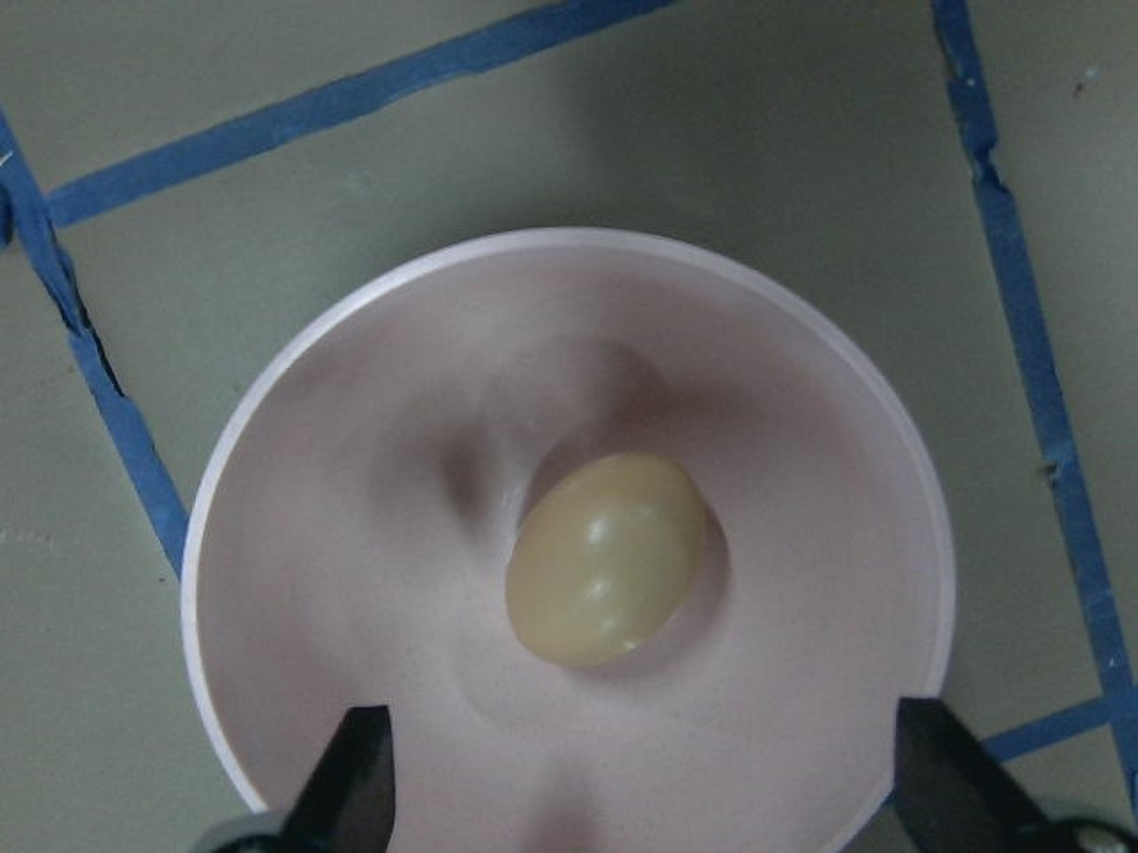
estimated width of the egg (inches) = 2
